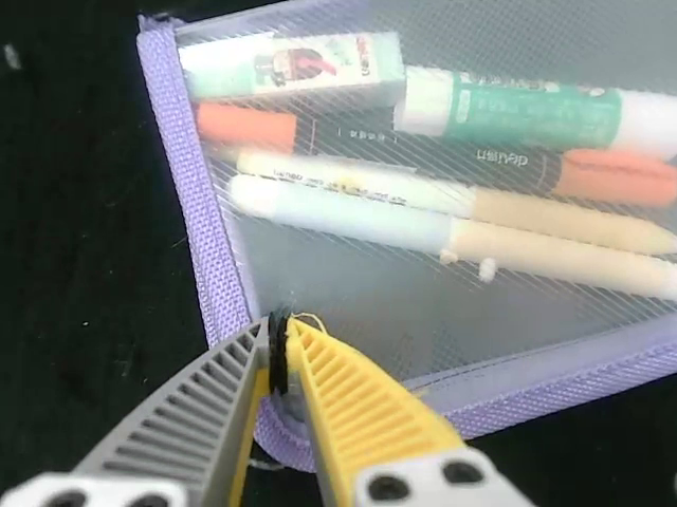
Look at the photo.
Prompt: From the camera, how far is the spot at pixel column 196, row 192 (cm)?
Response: 14.5

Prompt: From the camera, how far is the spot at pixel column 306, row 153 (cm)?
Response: 15.3

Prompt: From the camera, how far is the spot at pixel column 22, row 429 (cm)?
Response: 15.1

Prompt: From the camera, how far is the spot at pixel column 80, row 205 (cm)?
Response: 16.0

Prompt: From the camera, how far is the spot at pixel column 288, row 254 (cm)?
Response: 15.0

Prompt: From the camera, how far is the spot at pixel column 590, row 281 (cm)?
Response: 15.0

